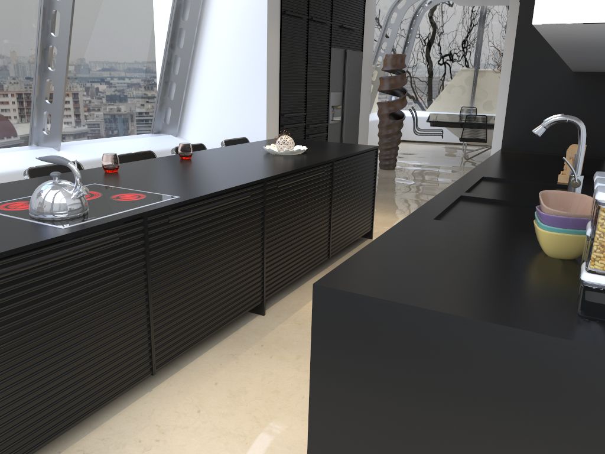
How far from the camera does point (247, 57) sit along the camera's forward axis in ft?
18.2

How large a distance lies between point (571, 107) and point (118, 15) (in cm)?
424

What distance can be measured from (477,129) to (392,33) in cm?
290

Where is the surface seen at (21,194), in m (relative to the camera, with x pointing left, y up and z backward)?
(1.29, 0.15, -2.41)

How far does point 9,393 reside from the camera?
1.75 m

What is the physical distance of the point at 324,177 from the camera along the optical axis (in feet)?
12.2

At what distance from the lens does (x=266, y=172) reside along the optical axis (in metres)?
3.15

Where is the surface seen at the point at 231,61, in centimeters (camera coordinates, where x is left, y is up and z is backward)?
(77, 179, -565)

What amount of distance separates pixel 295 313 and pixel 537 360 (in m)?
2.14

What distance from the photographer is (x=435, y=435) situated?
1382mm

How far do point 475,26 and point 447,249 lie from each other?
449 inches

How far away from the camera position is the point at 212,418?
224cm

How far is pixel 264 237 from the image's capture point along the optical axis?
308 cm

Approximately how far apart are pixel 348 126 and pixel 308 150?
3.39 meters

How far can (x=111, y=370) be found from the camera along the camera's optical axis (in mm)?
2140

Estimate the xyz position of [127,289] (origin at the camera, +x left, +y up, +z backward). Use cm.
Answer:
(72, -26, -216)

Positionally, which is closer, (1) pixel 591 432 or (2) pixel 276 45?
(1) pixel 591 432

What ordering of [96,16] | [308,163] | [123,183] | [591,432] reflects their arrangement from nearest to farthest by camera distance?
1. [591,432]
2. [123,183]
3. [308,163]
4. [96,16]

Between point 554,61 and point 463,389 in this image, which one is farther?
point 554,61

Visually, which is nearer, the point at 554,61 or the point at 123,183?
the point at 123,183

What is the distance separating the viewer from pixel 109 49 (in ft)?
17.1

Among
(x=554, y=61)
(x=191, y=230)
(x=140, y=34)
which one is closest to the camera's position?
(x=191, y=230)

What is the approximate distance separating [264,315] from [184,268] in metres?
0.88
